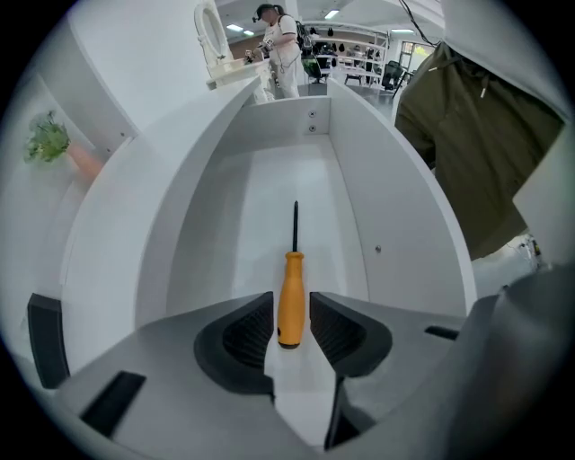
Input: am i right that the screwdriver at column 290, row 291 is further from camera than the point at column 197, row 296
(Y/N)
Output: N
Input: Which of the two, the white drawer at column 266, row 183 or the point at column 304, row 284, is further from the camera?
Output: The farther one is the white drawer at column 266, row 183.
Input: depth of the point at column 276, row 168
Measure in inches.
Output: Its depth is about 8.9 inches.
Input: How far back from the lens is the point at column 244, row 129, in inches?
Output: I'd say 9.6 inches.
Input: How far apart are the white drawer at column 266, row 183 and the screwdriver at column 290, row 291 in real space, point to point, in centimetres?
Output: 16.4 centimetres or so.
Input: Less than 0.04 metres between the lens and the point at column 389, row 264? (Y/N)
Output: N
